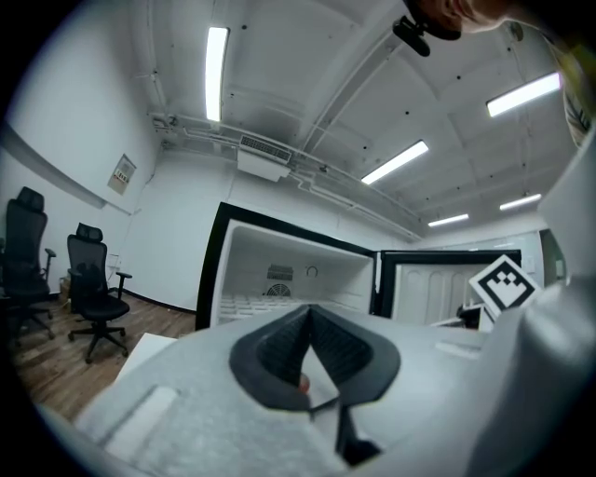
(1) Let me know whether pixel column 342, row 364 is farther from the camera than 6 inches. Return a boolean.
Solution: false
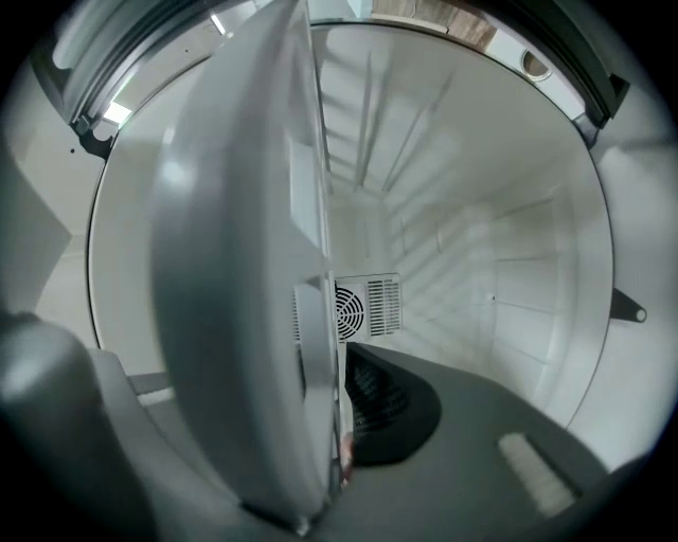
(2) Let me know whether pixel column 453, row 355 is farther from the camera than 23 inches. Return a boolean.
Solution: false
